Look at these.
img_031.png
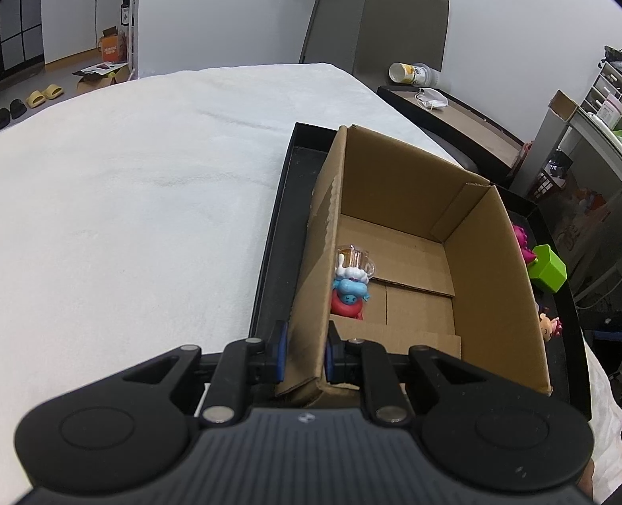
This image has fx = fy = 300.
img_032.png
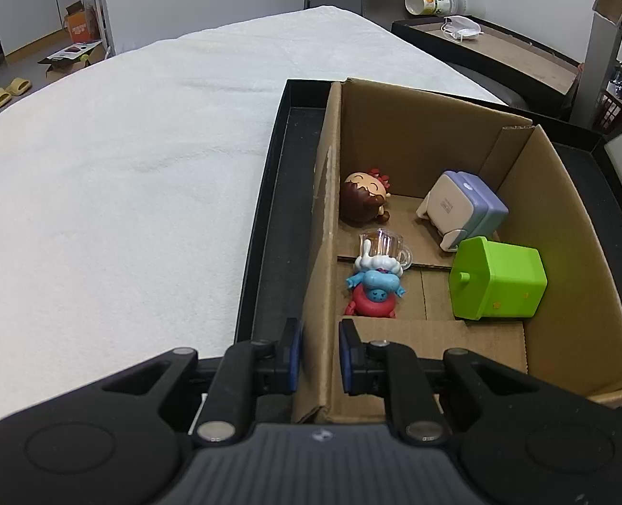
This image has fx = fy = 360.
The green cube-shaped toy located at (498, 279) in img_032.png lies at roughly 19 cm from the camera.
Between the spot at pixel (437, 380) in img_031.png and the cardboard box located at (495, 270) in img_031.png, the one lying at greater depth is the cardboard box located at (495, 270) in img_031.png.
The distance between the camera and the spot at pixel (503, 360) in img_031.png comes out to 17 cm.
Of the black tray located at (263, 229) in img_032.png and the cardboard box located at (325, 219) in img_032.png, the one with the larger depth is the black tray.
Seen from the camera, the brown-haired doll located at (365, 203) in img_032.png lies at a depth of 25 cm.
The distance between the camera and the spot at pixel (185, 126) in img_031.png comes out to 37 cm.
